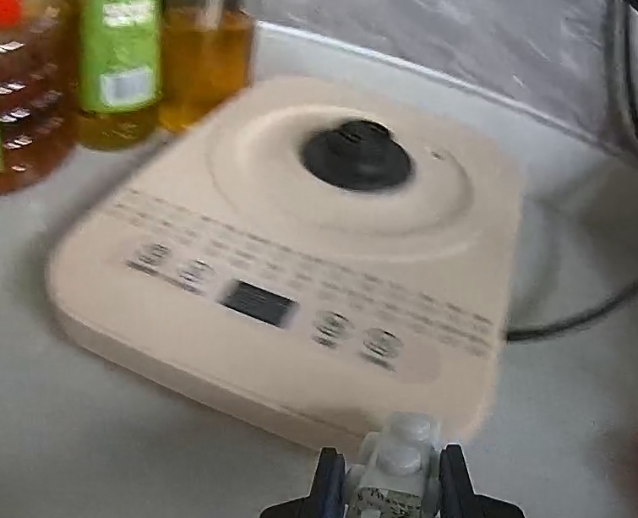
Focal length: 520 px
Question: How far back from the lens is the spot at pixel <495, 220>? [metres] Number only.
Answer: 0.238

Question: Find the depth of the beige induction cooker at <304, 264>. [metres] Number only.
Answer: 0.196

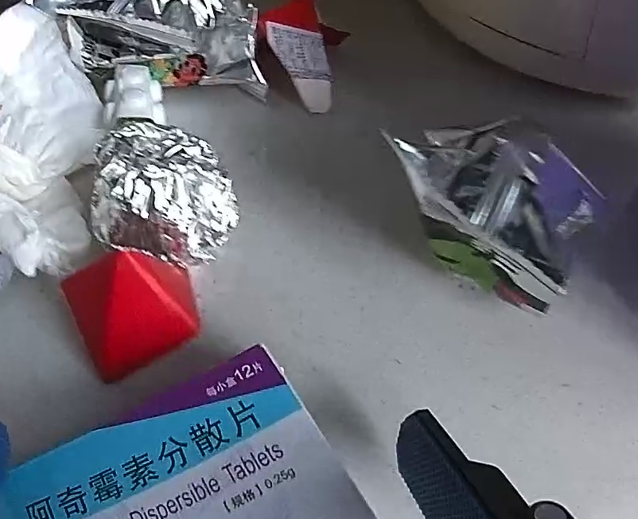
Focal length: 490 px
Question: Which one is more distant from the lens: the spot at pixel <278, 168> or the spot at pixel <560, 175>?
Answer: spot at pixel <278, 168>

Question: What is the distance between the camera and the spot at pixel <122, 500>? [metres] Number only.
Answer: 0.092

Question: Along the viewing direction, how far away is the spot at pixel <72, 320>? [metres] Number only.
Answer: 0.143

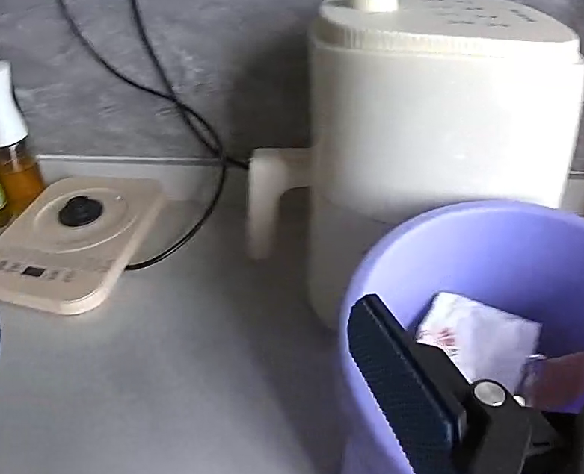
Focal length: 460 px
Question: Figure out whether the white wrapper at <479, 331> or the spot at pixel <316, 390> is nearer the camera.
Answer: white wrapper at <479, 331>

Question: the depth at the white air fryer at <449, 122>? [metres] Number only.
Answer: 0.250

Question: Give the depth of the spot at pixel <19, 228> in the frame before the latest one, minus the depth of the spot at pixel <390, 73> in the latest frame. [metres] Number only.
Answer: -0.121

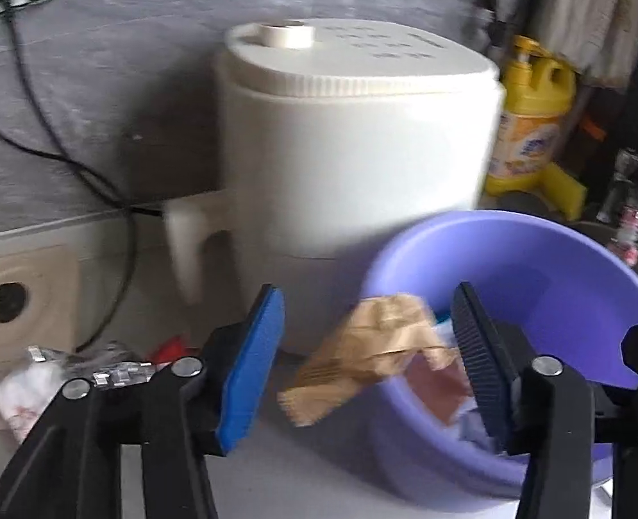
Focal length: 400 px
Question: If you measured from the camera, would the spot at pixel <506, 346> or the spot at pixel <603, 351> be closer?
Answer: spot at pixel <506, 346>

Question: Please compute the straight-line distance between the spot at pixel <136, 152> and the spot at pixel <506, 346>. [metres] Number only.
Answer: 0.414

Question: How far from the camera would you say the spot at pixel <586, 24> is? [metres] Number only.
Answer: 0.377

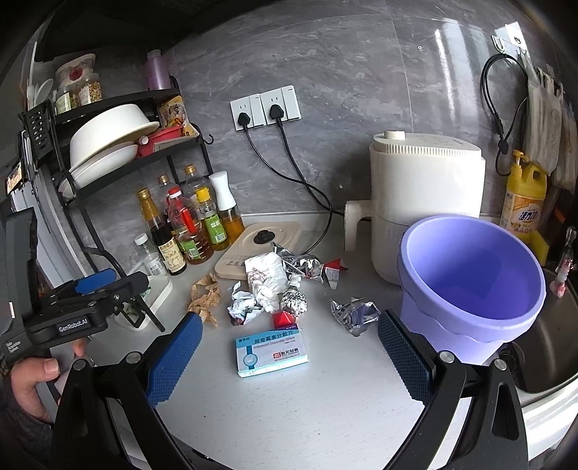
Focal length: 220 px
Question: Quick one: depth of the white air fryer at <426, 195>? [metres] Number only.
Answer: 0.263

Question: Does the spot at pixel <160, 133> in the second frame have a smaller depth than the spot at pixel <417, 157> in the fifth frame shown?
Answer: Yep

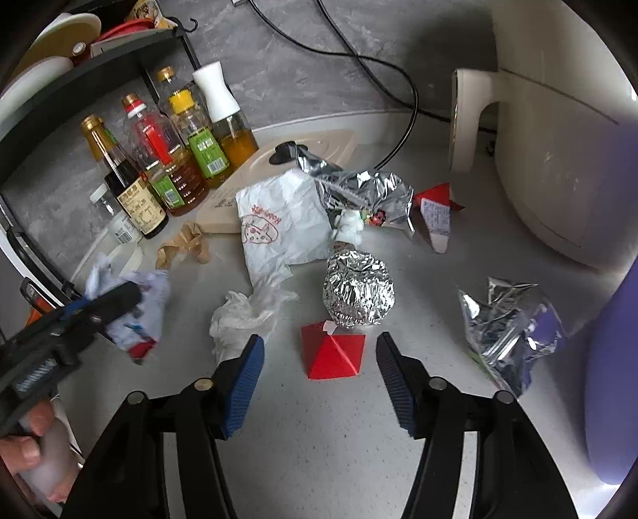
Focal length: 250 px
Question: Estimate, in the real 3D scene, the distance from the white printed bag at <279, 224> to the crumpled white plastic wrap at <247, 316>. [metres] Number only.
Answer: 0.083

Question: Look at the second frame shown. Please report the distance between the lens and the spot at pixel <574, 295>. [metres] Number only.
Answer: 0.155

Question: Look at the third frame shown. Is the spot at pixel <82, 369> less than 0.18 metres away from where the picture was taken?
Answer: Nope

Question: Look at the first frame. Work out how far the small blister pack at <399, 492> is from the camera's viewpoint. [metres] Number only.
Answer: 0.100

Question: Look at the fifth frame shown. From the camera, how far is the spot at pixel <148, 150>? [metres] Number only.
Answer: 0.386

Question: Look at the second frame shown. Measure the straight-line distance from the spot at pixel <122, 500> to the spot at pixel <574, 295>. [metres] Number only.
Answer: 0.152

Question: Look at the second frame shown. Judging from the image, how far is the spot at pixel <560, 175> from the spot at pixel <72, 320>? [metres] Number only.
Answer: 0.163

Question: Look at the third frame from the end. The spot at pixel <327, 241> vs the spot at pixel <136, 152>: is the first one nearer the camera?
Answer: Yep

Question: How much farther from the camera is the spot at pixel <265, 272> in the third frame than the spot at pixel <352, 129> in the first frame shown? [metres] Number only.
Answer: 0.217

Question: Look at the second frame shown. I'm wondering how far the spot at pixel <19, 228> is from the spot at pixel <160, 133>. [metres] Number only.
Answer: 0.054

